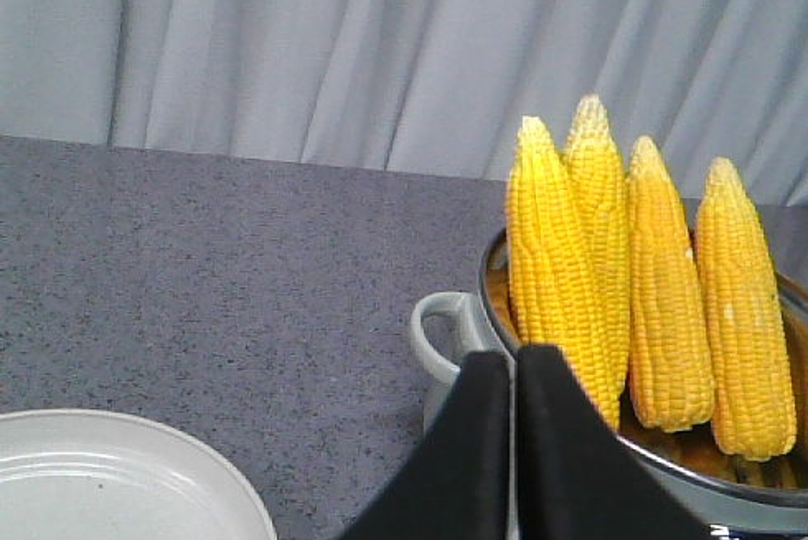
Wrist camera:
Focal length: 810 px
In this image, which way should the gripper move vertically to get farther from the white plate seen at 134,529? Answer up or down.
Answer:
Up.
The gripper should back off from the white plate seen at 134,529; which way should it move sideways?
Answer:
Right.
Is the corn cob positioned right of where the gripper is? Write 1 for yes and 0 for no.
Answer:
1
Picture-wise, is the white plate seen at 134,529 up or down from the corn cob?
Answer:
Down.
